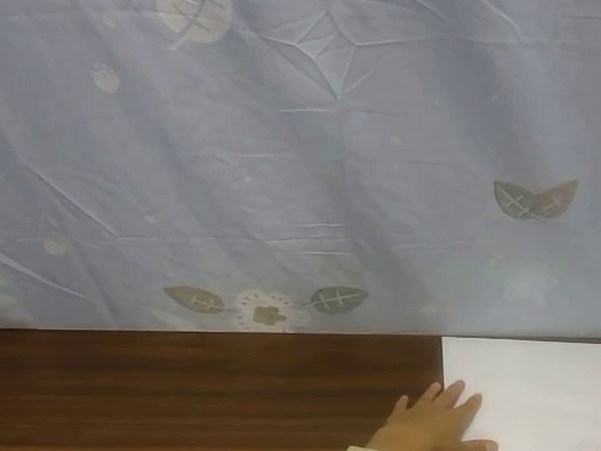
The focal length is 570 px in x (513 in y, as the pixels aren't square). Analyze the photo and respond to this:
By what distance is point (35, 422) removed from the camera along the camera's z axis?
0.622 m

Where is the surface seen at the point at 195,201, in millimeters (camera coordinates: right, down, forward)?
(-100, -24, 612)

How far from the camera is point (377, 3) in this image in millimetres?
483

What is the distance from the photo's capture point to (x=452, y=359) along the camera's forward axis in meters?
0.670

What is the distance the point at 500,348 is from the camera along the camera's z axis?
27.17 inches

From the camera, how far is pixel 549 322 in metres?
0.672

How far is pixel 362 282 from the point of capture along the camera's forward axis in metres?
0.665

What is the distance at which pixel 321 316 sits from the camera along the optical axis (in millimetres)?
704

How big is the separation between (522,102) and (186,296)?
441 millimetres

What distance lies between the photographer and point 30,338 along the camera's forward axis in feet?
2.470

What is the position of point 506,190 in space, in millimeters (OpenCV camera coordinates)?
(208, -41, 562)

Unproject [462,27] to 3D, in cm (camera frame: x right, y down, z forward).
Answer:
(13.3, -17.7, 47.0)

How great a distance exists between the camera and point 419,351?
2.224ft
